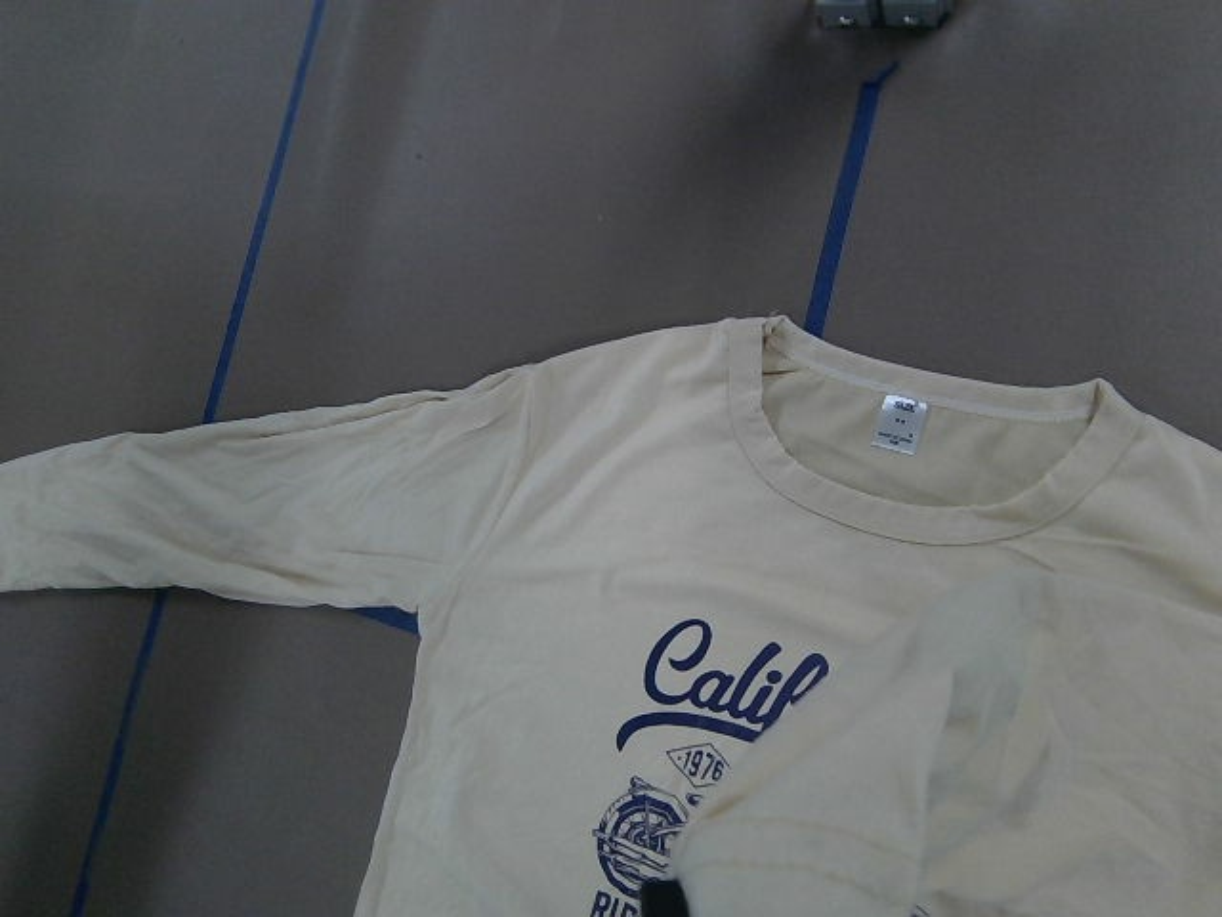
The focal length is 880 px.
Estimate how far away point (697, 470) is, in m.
0.467
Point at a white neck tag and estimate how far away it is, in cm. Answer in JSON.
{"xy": [902, 419], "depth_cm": 43.0}
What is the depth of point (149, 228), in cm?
65.7
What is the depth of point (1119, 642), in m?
0.379
